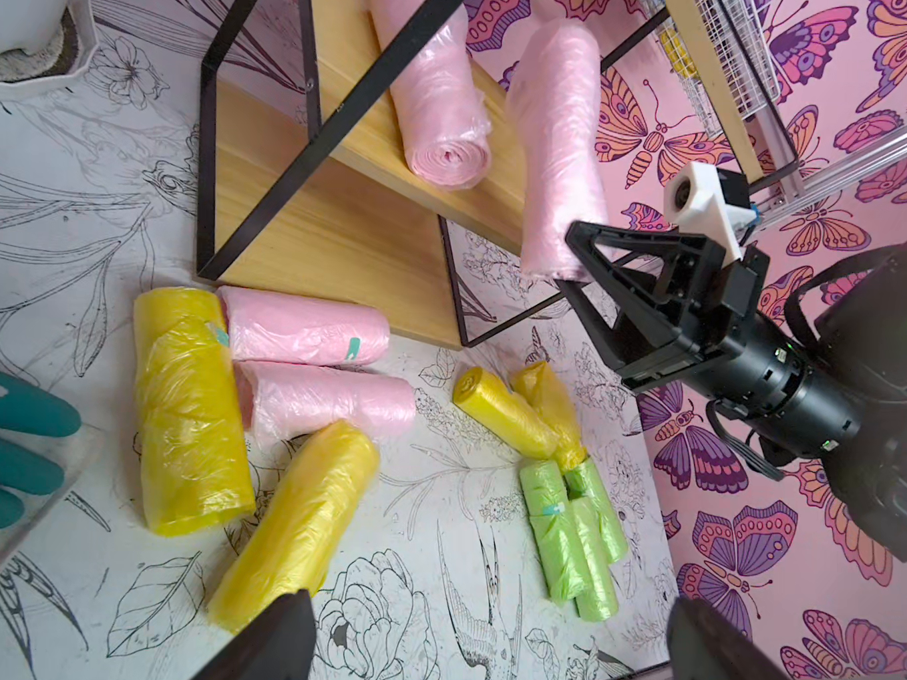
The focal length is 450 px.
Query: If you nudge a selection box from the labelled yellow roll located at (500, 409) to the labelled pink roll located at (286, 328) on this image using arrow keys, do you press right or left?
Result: left
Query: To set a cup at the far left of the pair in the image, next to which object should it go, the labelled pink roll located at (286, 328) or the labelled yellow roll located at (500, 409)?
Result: the labelled pink roll
